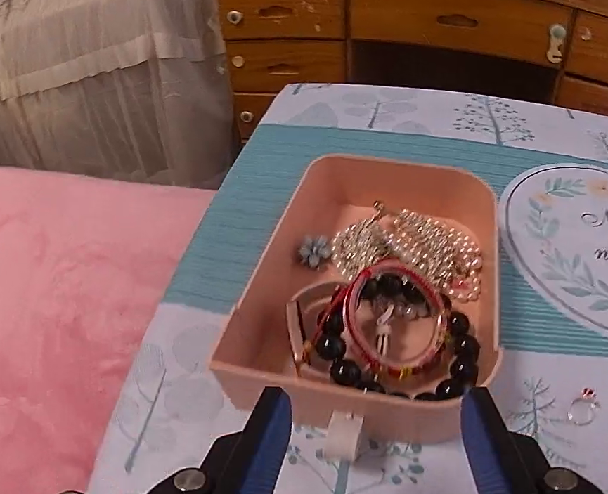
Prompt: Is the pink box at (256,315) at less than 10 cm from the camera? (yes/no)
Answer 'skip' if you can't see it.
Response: No

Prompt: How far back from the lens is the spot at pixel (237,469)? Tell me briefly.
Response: The spot at pixel (237,469) sits about 8 cm away.

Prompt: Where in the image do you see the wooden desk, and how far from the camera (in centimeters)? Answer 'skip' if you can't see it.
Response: (460,27), 83 cm

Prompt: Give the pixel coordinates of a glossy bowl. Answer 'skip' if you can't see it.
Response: skip

